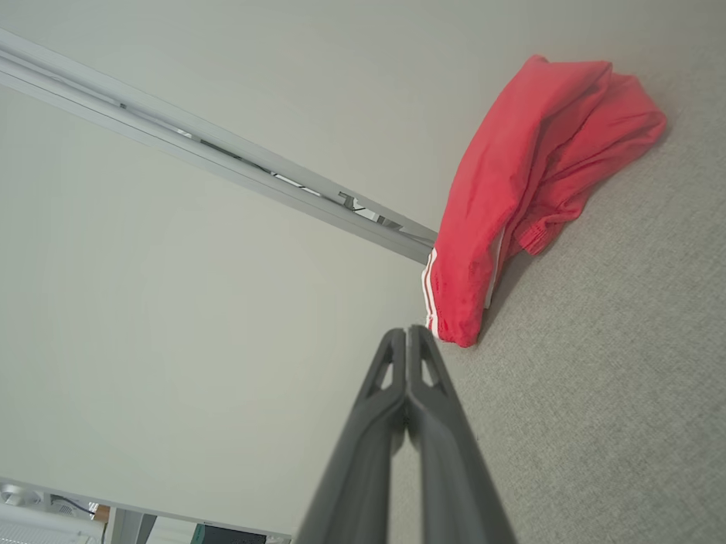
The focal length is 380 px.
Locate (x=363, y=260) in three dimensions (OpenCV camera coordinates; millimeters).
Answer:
(2, -21, 746)

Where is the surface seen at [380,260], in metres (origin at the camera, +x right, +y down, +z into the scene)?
(0.036, -0.022, 0.746)

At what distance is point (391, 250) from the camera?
741mm

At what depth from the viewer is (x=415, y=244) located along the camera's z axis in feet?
2.413

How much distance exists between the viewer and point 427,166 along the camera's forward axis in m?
0.682

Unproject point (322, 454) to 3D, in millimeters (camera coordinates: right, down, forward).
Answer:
(-98, 446, 908)

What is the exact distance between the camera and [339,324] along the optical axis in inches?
31.19

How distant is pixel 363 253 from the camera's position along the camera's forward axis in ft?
2.433

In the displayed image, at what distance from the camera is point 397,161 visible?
0.679 meters

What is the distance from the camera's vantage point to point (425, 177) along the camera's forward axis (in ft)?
2.261

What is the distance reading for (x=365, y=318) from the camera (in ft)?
2.592

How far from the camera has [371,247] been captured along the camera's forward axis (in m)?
0.738
